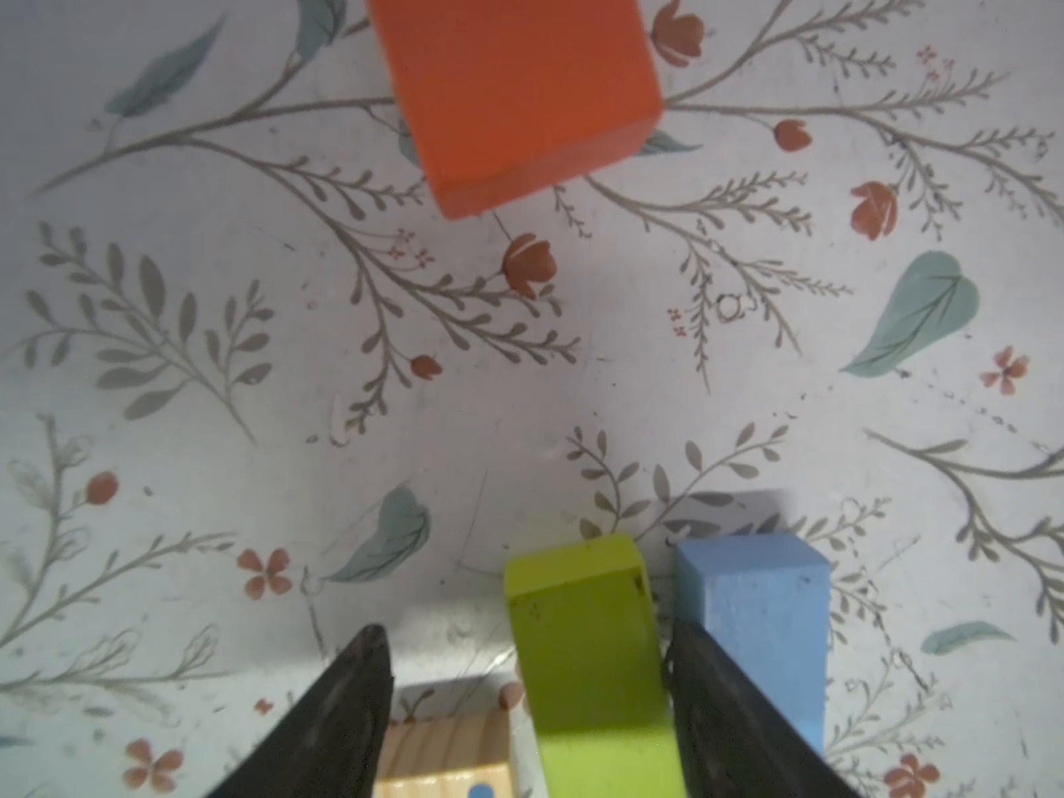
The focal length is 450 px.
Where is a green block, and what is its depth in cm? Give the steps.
Position in the image: (580, 605)
Edge pixels: (526, 692), (659, 663)
Apparent span = sqrt((659 - 526)^2 + (692 - 663)^2) = 136 px
True span: about 2.9 cm
Distance = focal length * true span / apparent span = 450 * 2.9 / 136 = 9.6 cm
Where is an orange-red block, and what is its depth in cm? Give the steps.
Position in the image: (527, 81)
Edge pixels: (403, 113), (645, 35)
Apparent span = sqrt((645 - 403)^2 + (113 - 35)^2) = 254 px
True span: about 2.9 cm
Distance = focal length * true span / apparent span = 450 * 2.9 / 254 = 5.1 cm
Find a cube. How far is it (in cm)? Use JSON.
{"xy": [753, 583], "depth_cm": 9.4}
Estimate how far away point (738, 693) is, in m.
0.072
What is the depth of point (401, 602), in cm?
10.6
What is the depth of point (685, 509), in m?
0.107
